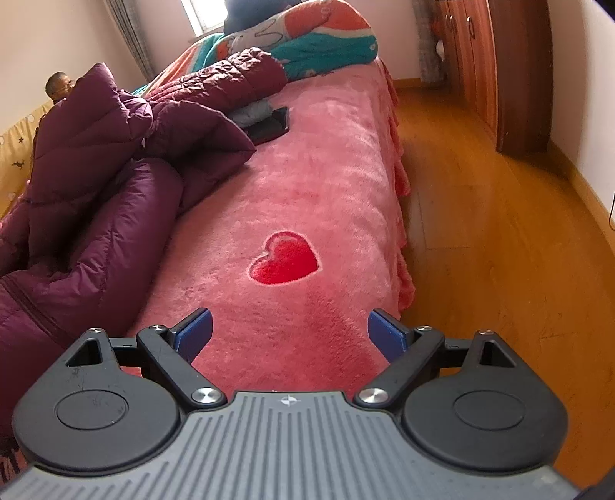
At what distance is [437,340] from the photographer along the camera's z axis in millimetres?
83

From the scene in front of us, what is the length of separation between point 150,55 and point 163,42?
18.4cm

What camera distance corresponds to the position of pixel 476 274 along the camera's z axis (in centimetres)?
60.6

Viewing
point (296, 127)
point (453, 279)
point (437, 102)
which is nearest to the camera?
point (296, 127)

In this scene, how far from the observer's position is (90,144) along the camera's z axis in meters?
0.182

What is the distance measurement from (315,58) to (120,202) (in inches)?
22.89

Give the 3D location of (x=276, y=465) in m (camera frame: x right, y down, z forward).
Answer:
(-0.004, 0.036, 0.038)

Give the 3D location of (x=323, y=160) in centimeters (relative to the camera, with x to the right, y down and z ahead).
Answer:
(2.1, -8.3, 24.7)

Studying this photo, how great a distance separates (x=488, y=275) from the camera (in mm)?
594

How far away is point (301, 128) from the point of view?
30.4cm

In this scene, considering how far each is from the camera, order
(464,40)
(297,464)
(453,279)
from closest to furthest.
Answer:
(297,464)
(453,279)
(464,40)

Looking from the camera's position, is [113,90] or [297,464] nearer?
[297,464]

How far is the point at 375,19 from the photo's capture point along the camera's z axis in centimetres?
137.0

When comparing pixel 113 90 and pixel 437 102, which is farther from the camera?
pixel 437 102

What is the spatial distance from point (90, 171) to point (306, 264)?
200mm

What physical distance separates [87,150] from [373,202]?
245mm

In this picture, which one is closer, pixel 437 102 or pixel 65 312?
pixel 65 312

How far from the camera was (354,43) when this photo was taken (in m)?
0.545

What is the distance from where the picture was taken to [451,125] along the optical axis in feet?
3.795

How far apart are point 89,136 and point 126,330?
0.164 metres

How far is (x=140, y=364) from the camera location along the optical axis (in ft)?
0.262

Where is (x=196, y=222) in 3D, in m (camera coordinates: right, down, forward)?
(-0.082, -0.025, 0.216)

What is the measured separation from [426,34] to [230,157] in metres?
1.902
